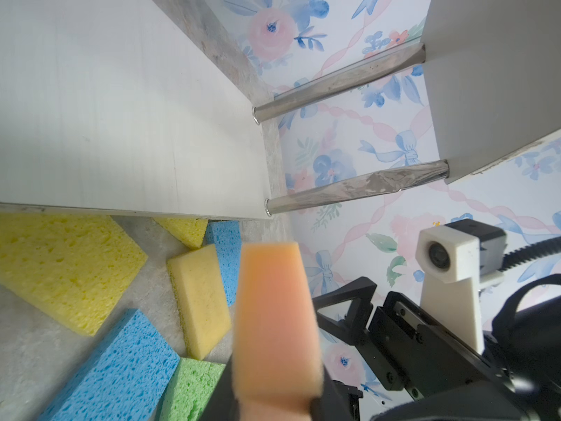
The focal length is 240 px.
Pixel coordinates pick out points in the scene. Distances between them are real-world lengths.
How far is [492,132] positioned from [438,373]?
189 mm

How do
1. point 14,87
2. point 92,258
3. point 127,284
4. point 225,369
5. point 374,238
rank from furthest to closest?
point 374,238, point 127,284, point 92,258, point 14,87, point 225,369

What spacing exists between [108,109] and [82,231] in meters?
0.090

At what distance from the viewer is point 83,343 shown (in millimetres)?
181

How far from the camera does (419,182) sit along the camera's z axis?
32.3 centimetres

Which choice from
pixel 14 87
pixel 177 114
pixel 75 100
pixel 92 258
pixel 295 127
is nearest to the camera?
pixel 14 87

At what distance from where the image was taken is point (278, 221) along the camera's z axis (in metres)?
0.626

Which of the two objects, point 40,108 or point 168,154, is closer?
point 40,108

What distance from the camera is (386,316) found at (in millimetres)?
230

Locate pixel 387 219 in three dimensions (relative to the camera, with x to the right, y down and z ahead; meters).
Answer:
(0.310, 0.026, 0.695)

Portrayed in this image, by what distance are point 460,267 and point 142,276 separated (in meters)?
0.277

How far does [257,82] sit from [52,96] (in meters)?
0.583

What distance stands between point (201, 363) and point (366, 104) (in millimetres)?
760

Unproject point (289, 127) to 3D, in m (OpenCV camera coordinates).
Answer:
(0.030, -0.273, 0.832)

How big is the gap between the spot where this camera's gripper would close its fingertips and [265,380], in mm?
26

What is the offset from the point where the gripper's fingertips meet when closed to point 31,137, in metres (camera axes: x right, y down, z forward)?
(-0.133, -0.089, 0.030)

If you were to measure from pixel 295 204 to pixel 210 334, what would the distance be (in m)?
0.214

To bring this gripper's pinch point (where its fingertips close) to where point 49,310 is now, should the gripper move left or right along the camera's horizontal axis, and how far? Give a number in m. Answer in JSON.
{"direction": "left", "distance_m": 0.157}

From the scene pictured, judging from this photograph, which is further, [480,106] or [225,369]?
[480,106]

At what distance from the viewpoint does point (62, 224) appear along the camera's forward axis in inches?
6.70

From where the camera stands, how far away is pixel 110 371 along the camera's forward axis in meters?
0.182

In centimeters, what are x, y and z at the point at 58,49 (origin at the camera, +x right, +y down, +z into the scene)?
(-13.9, -9.4, 14.5)

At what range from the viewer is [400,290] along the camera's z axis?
66.9 centimetres

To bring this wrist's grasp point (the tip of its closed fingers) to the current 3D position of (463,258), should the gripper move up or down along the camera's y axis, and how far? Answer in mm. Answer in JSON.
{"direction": "up", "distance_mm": 21}

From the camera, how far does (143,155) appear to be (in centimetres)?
19.1

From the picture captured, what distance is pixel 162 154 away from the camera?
0.690 feet

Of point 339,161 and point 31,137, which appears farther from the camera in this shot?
point 339,161
